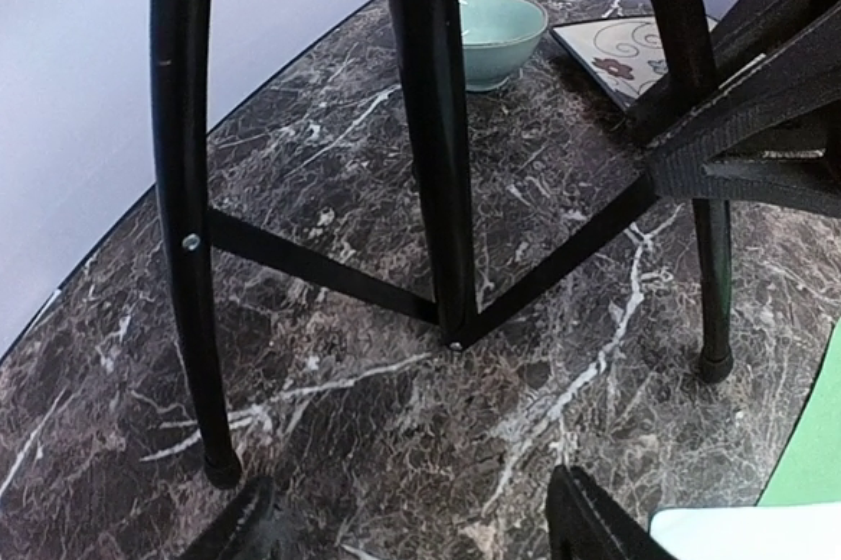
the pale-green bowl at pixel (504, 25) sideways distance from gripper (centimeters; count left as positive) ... -8.0
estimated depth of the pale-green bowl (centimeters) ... 40.6
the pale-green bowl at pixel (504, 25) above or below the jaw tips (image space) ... above
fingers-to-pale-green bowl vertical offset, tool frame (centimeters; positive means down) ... -9.2
